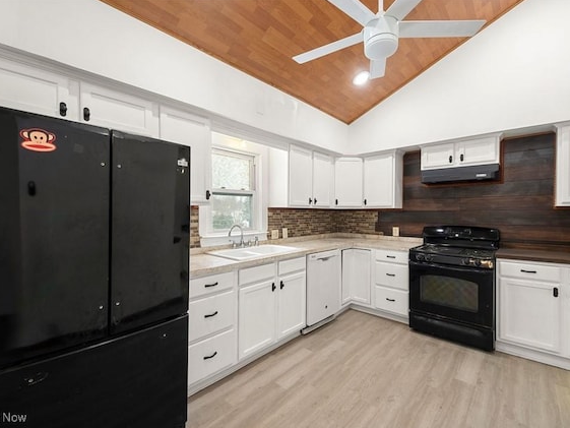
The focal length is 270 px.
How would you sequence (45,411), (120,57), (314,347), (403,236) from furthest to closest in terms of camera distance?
(403,236), (314,347), (120,57), (45,411)

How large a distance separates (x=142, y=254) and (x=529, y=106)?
3577mm

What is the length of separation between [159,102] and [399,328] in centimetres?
333

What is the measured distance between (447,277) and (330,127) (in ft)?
7.63

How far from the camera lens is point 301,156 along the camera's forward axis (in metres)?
3.48

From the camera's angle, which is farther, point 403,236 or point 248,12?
point 403,236

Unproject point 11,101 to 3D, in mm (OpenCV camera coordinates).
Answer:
(-1462, -605, 1524)

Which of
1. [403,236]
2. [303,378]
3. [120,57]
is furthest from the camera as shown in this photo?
[403,236]

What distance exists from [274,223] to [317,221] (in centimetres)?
91

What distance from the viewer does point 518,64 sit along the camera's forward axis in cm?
264

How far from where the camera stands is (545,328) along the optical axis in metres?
2.35

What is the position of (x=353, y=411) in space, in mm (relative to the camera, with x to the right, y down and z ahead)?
(468, 1347, 1854)

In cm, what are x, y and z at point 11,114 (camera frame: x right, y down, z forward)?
(-108, -40, 113)

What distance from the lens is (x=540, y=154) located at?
2.80 m

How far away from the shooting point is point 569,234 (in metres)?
2.65

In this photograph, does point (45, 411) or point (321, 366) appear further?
point (321, 366)

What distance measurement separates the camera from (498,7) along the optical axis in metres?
2.63

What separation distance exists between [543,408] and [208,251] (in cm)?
291

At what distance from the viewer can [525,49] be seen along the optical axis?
2.60 metres

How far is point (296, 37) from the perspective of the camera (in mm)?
2416

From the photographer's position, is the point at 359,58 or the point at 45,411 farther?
the point at 359,58

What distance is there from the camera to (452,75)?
3053 mm

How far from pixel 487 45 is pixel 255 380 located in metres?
3.99
